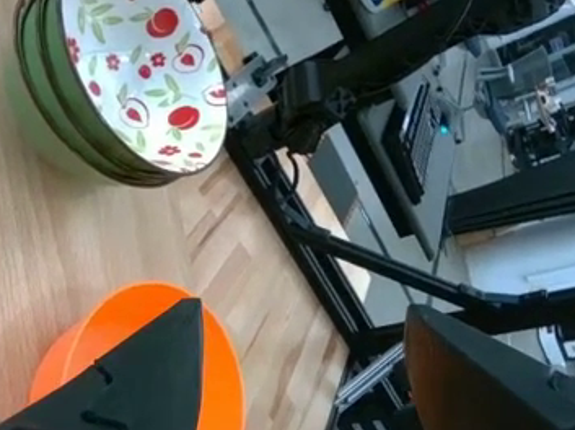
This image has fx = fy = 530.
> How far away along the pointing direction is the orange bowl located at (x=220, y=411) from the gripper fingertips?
0.156m
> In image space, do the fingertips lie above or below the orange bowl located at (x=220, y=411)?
above
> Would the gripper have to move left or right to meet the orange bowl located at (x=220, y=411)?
left
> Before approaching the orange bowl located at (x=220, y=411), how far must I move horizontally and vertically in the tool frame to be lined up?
left by 0.036m, down by 0.146m
